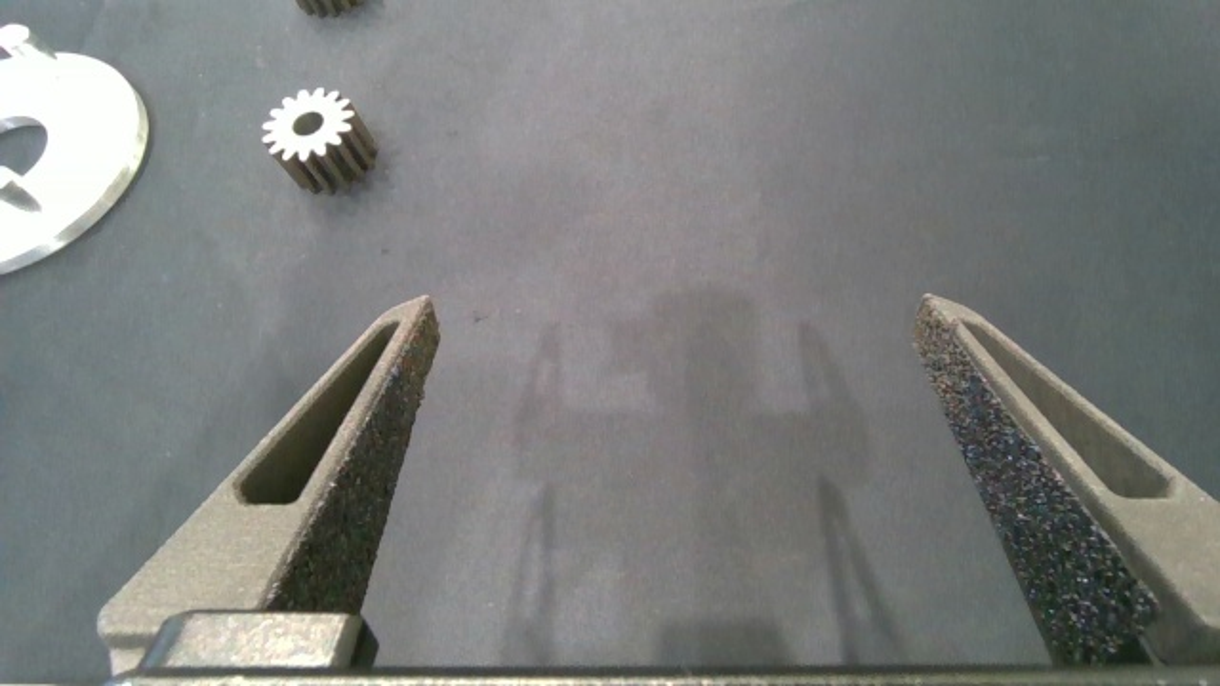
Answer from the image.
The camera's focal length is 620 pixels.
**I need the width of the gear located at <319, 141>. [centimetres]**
around 4 cm

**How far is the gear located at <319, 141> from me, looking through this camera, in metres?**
around 0.27 m

